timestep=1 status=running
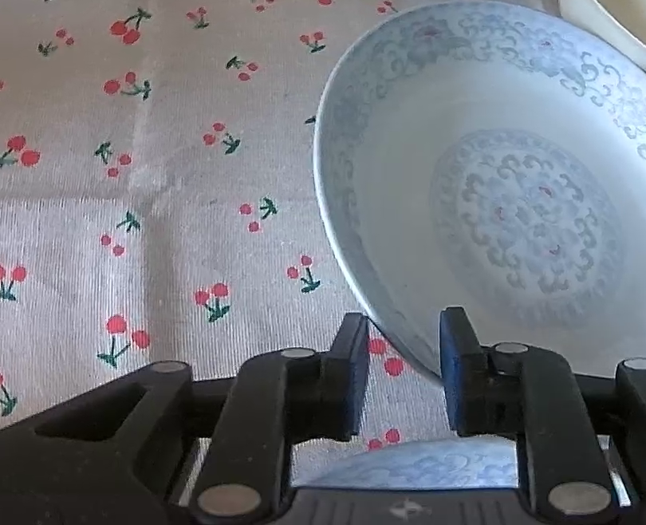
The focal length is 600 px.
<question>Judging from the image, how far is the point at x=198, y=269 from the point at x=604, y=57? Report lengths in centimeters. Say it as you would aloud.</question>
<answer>Eighteen centimetres</answer>
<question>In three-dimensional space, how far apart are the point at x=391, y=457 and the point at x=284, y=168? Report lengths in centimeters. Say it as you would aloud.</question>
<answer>Ten centimetres</answer>
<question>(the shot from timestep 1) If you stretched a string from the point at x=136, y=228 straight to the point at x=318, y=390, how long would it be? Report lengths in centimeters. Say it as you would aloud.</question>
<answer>Ten centimetres</answer>
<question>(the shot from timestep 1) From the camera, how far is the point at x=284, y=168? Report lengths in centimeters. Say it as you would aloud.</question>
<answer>Twenty centimetres</answer>
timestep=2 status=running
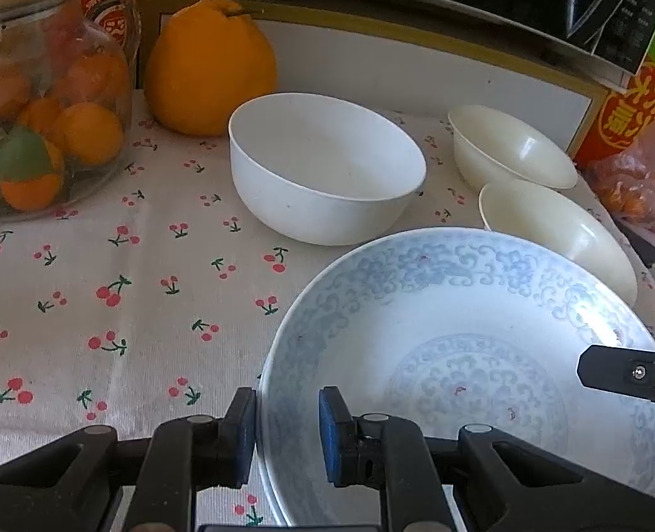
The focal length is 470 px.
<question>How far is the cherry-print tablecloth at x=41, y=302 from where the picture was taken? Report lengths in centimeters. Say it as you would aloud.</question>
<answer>Nineteen centimetres</answer>
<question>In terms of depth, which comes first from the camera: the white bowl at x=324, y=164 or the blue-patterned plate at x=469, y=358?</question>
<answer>The blue-patterned plate</answer>
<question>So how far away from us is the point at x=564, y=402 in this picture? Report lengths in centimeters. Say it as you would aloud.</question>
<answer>Eighteen centimetres</answer>
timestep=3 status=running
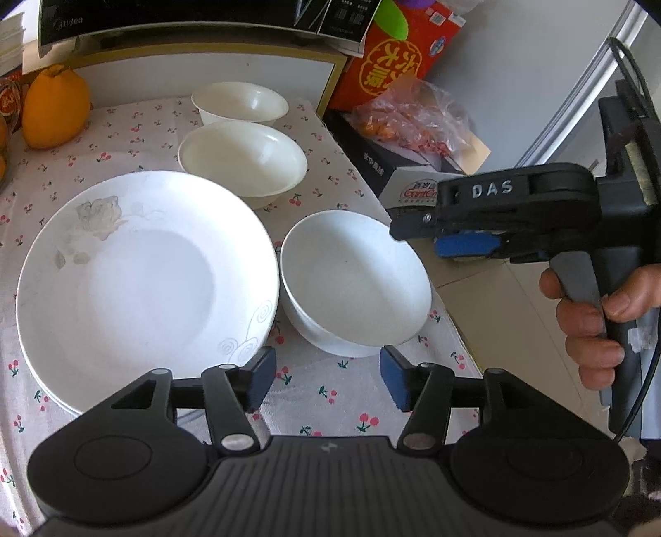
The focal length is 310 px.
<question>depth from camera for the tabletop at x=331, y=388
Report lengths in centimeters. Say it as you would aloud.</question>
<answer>Twenty centimetres</answer>
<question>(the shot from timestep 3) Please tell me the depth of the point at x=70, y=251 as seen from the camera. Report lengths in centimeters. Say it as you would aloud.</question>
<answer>Sixteen centimetres</answer>
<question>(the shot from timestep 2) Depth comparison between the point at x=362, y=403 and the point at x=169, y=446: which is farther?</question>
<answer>The point at x=362, y=403</answer>
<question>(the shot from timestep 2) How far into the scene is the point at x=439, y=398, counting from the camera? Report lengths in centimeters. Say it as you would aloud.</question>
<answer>Eighteen centimetres</answer>
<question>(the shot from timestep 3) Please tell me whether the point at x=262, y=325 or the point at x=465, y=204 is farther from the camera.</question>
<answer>The point at x=262, y=325</answer>
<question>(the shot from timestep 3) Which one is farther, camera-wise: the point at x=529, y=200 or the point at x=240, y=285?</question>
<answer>The point at x=240, y=285</answer>
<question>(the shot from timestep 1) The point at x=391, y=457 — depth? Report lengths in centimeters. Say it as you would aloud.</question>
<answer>Fourteen centimetres</answer>
